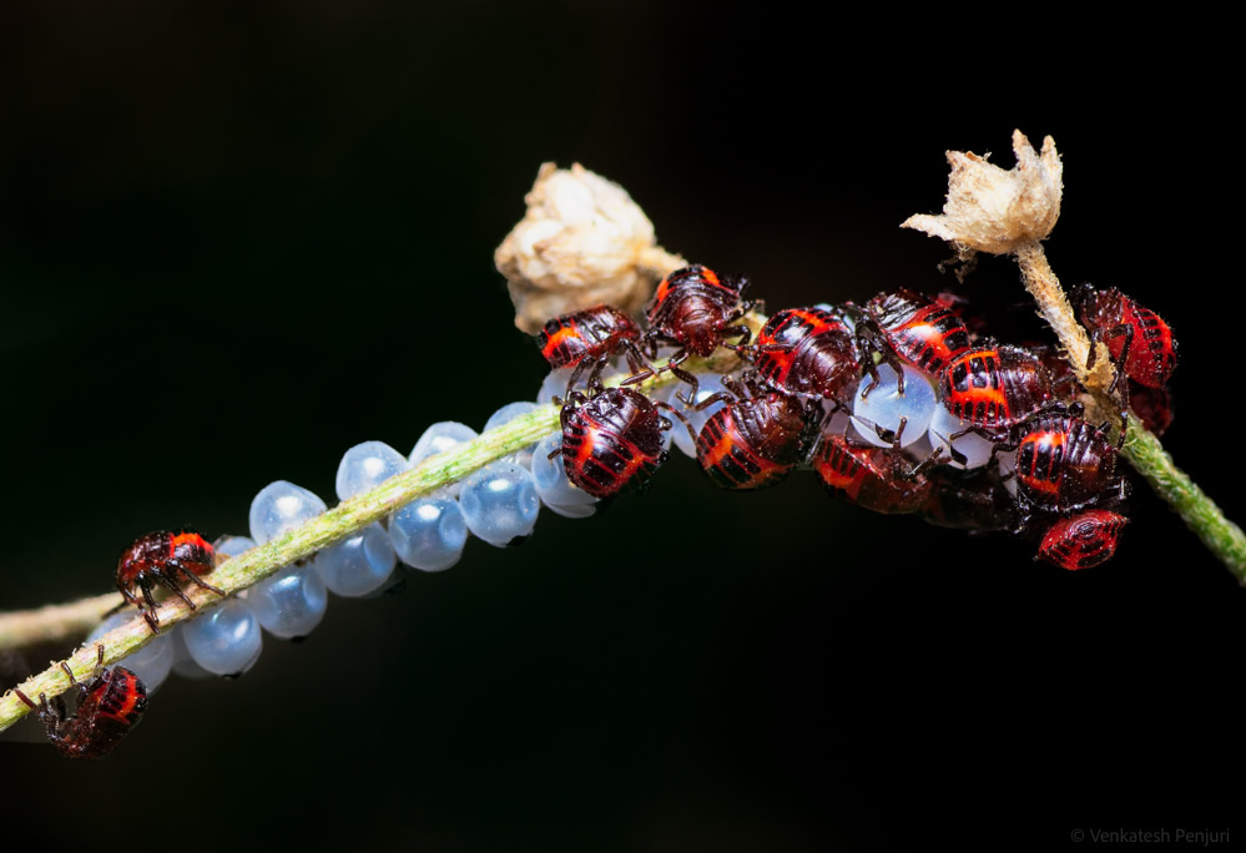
Along its longest axis, the cluster of insect egg @ (539, 477) measures 1.3 centimetres.
The camera's distance to the red and black insect nymph @ (696, 316) comes out to 2.1 centimetres.
The camera is separated from the stink bug nymph @ (92, 711) by 2.0 centimetres.
Measured from the camera, the cluster of insect egg @ (539, 477) is 2.1 centimetres away.
